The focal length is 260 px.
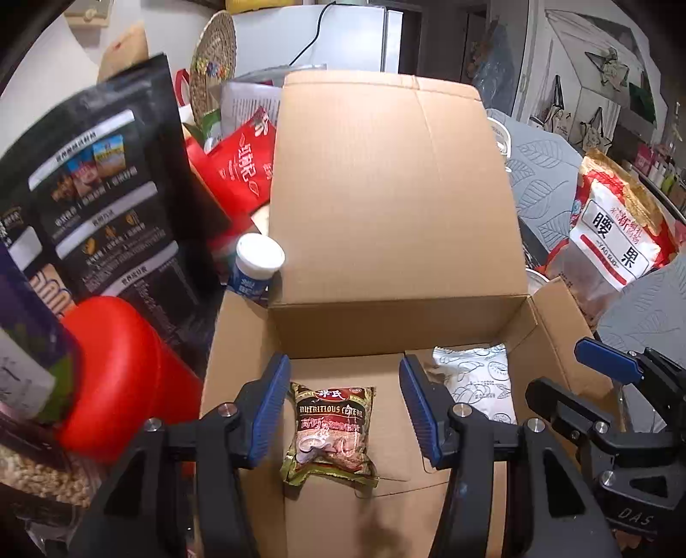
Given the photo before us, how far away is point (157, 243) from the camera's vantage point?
0.490ft

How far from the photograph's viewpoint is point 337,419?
0.591 ft

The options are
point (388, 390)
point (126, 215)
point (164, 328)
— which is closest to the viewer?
point (126, 215)

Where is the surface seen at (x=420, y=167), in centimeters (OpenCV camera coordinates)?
(6.9, -10.8, 20.6)

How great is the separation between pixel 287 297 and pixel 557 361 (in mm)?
232

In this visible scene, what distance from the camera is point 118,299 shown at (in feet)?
0.373

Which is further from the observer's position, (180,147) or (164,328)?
(164,328)

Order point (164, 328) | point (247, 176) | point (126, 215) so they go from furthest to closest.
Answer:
point (247, 176) → point (164, 328) → point (126, 215)

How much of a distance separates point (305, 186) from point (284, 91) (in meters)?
0.125

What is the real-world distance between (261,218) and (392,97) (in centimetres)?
19.0

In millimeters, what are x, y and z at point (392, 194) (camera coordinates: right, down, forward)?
(41, -78, 202)

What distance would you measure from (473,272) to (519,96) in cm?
185.0

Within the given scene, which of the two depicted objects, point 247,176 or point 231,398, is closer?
point 231,398

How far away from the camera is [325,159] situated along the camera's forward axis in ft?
0.660

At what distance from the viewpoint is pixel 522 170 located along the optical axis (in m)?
0.508

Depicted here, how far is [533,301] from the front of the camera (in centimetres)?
20.0

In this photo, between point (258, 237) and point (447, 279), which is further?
point (447, 279)

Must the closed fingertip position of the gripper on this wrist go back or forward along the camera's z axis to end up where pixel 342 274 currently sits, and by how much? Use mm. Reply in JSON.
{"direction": "forward", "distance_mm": 64}

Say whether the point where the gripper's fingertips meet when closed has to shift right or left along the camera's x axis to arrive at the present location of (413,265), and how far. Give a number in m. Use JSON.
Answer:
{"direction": "right", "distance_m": 0.056}

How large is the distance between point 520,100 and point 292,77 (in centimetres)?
180.7

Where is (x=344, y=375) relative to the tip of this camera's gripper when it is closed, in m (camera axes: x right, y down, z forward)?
(0.003, 0.046, 0.111)

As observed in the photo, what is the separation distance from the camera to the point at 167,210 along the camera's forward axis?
5.77 inches

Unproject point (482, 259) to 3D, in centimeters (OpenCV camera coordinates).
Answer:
(12.2, -2.7, 20.4)

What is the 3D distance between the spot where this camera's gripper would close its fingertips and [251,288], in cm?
8.1

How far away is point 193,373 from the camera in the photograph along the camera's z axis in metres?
0.172

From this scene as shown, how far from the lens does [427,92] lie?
217 mm

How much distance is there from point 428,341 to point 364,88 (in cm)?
26.7
